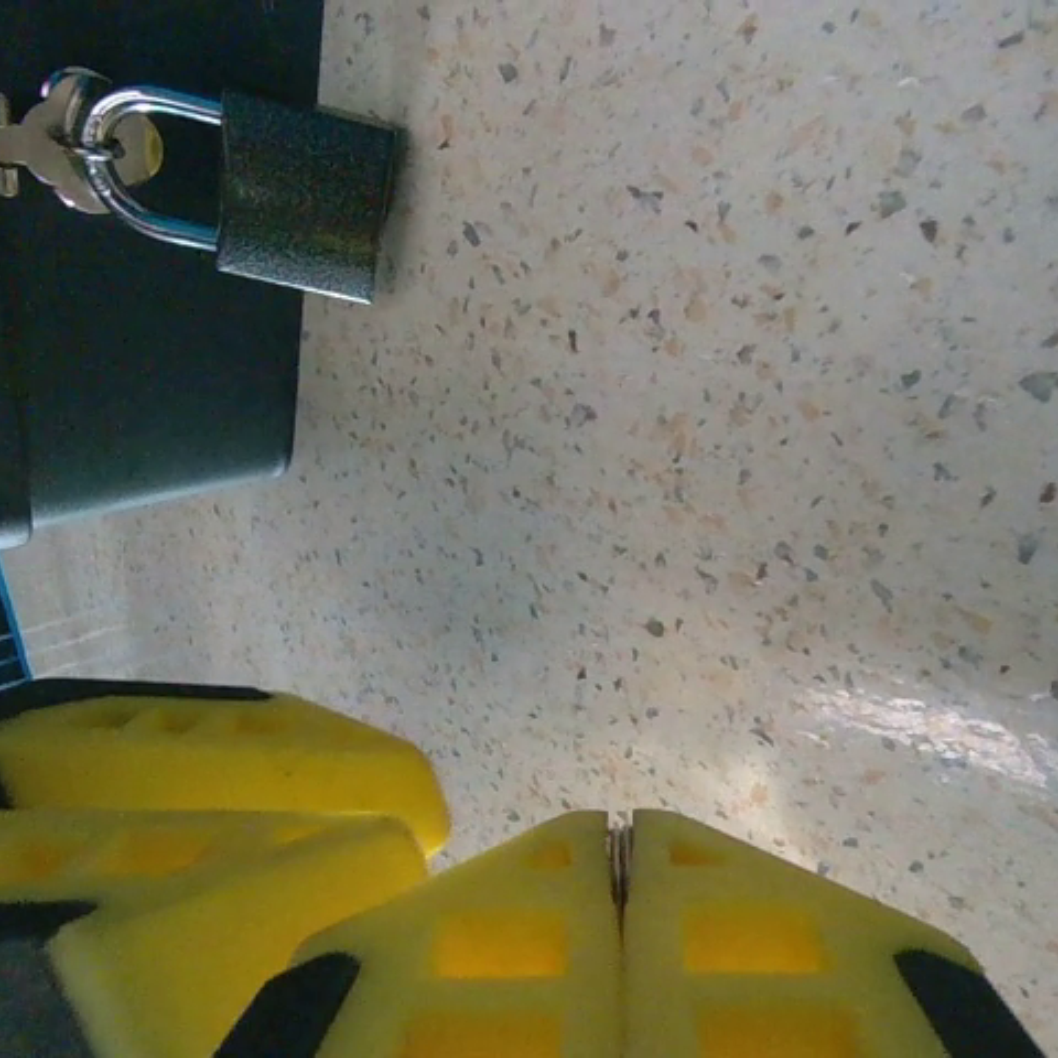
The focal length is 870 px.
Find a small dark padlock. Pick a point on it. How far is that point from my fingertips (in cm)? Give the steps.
Where the fingertips would meet: at (624, 858), depth: about 9.3 cm
Small dark padlock: at (307, 175), depth: about 14.7 cm
Forward = object depth - fingertip depth = 14.7 - 9.3 = 5.4 cm
Right of the fingertips: about -5.4 cm
Down from the fingertips: about -9.7 cm
Distance = sqrt(forward^2 + right^2 + down^2) = sqrt(5.4^2 + (-5.4)^2 + (-9.7)^2) = 12.3 cm
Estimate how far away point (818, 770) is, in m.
0.126
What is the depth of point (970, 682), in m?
0.106
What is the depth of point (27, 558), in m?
0.484
